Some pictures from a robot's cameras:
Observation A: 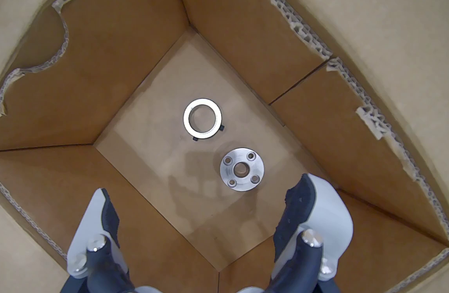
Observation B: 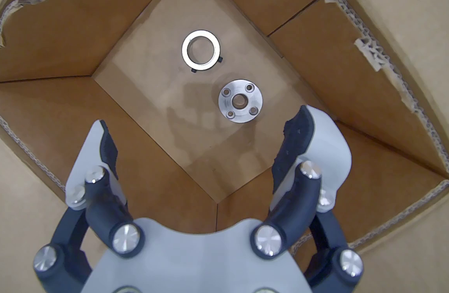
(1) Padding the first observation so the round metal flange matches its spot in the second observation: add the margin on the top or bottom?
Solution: bottom
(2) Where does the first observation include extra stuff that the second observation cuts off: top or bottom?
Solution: top
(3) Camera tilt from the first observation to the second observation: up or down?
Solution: down
